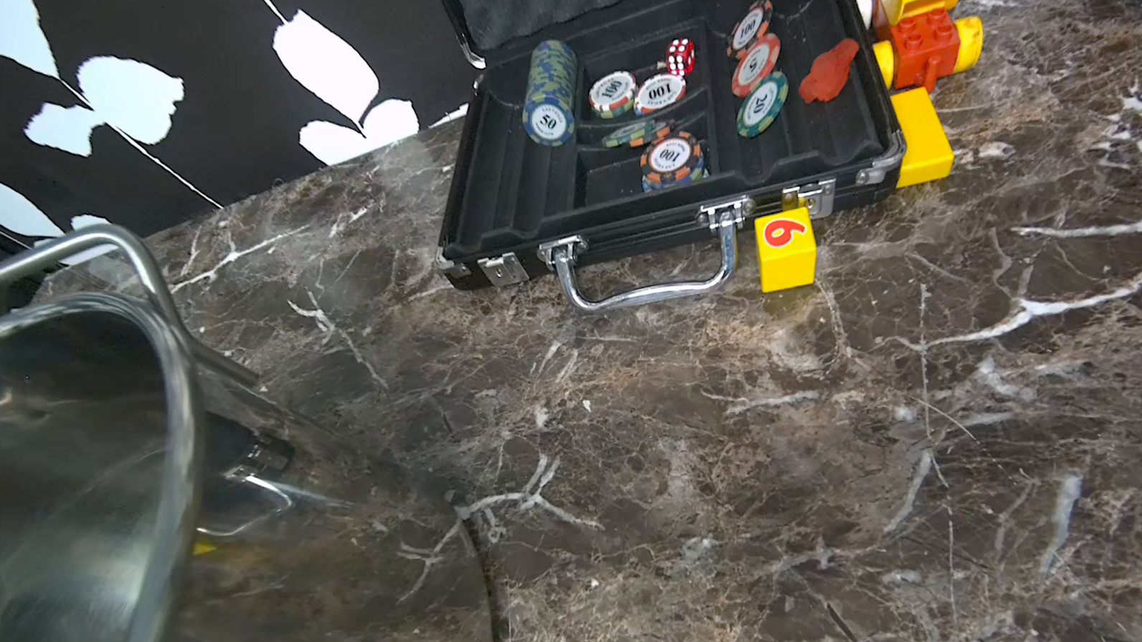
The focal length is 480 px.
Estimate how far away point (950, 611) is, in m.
0.195
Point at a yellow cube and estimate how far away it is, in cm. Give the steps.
Position in the image: (787, 251)
Opposite edges: (757, 252), (816, 246)
Apparent size = √((816 − 757)² + (252 − 246)²) = 59 px
Actual size ≈ 2.9 cm
Depth = focal length × actual size / apparent size = 480 × 2.9 / 59 = 23.6 cm
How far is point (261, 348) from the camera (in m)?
0.401
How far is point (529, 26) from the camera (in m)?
0.386
